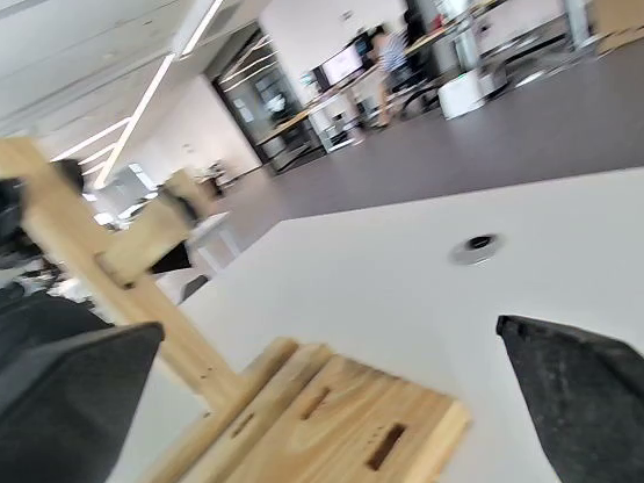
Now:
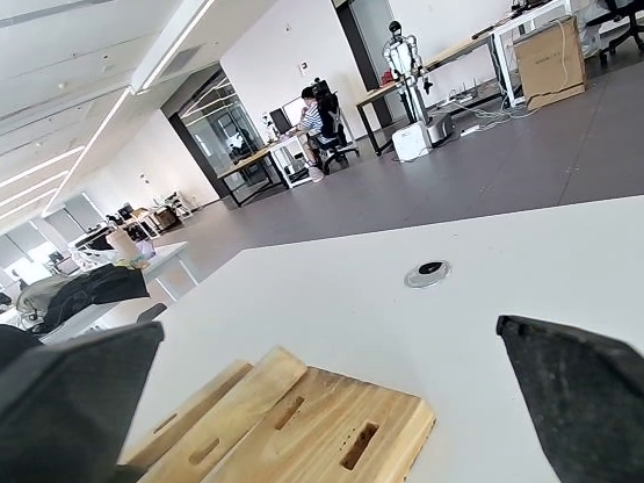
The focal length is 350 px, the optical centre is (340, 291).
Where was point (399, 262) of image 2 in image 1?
[445, 236]
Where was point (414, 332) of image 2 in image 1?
[456, 318]
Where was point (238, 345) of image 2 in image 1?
[275, 321]
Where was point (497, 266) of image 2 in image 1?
[556, 244]
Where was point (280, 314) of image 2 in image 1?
[316, 290]
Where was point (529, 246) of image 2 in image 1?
[597, 220]
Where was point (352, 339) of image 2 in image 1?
[388, 322]
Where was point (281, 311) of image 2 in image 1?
[317, 288]
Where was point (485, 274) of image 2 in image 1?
[541, 253]
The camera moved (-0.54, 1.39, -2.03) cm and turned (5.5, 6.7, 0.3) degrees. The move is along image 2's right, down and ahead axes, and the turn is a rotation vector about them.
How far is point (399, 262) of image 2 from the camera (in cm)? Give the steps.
Same point in image 1: (445, 236)
Lens distortion: small
With the camera's turn undone = (445, 236) rotated by (-5.5, -6.7, -0.3) degrees = (401, 271)
Parallax in y = 271 - 262 = 9 px, too small to triangulate
Estimated depth ≈ 47.5 cm
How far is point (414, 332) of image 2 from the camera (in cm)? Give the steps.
Same point in image 1: (456, 318)
Lens distortion: small
With the camera's turn undone = (456, 318) rotated by (-5.5, -6.7, -0.3) degrees = (413, 350)
Parallax in y = 350 - 332 = 18 px
Pixels from centre = 350 - 291 = 59 px
Depth = (focal length * move down - pixels from centre * move ahead) / parallax = (350 * 1.39 - 59 * (-2.03)) / 18 = (486.5 - (-119.77)) / 18 = 606.27 / 18 = 33.7 cm
